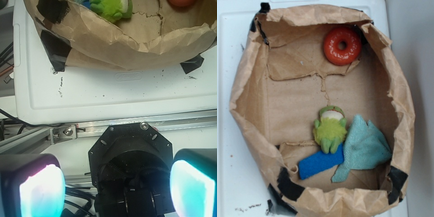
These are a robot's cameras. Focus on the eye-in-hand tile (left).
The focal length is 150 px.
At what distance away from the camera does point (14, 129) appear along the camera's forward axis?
31.9 centimetres

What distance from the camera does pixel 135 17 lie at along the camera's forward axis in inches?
9.70

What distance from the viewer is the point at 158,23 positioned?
24.4 centimetres

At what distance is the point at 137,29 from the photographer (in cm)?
24.7

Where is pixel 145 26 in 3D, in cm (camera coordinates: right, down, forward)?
(6.2, -13.8, 24.6)

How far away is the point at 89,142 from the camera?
302 millimetres

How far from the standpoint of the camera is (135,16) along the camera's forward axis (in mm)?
246

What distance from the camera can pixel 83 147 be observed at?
30.4cm

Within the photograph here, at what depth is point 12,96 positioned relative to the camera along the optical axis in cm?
31.6

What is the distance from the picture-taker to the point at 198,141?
286 mm

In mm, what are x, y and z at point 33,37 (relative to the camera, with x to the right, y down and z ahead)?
(-142, -134, 277)

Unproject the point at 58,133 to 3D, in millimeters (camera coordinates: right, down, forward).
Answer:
(-98, 48, 288)
